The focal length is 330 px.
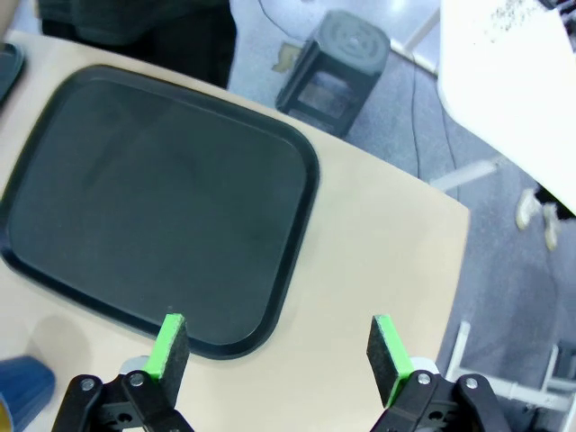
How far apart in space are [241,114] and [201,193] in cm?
10.3

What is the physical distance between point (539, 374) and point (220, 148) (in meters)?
2.282

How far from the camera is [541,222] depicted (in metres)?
1.627

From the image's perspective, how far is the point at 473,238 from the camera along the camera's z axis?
1.449 m

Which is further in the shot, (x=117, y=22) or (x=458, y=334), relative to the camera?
(x=458, y=334)

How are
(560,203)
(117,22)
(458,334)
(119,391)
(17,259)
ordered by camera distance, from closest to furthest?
(119,391)
(17,259)
(117,22)
(458,334)
(560,203)

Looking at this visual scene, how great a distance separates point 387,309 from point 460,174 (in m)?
0.596

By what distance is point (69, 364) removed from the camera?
273mm

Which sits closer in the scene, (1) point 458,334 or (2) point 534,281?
(1) point 458,334

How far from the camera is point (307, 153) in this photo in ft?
1.202

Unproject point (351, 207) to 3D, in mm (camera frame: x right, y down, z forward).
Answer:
(74, -19, 381)

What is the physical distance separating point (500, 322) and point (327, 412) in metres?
1.575

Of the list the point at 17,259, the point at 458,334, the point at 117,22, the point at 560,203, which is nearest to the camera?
the point at 17,259

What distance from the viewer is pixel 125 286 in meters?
0.302

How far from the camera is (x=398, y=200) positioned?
15.72 inches

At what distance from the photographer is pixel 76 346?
280 mm

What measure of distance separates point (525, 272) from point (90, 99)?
205.5 centimetres

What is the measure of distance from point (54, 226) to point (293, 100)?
1.056 m

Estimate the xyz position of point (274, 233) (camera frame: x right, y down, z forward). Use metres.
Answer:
(-0.015, 0.011, 0.350)

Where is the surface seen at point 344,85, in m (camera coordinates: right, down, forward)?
(0.232, -0.573, 1.263)

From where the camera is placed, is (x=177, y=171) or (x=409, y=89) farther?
(x=409, y=89)

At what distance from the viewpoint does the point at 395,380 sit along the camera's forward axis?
0.299ft

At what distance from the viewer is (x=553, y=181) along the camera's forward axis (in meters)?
0.512
